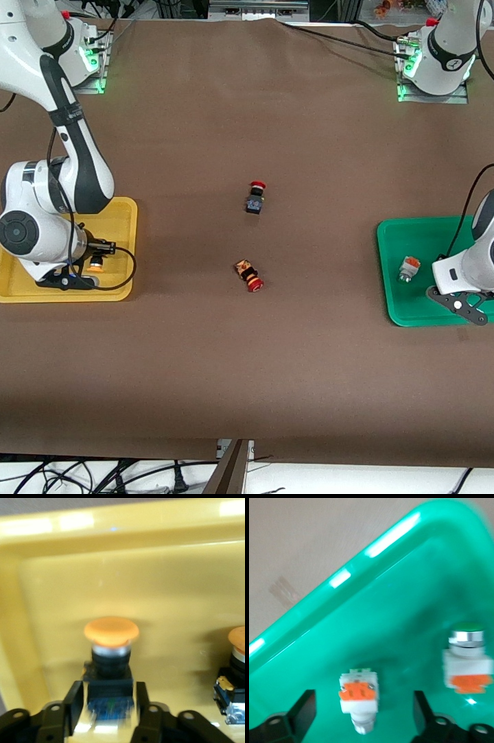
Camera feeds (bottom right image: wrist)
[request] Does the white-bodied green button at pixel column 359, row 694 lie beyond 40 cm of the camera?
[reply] No.
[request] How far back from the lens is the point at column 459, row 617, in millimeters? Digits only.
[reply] 185
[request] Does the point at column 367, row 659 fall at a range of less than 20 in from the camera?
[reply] Yes.
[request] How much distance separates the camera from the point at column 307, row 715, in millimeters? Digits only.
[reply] 136
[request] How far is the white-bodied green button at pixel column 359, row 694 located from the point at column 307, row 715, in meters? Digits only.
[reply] 0.061
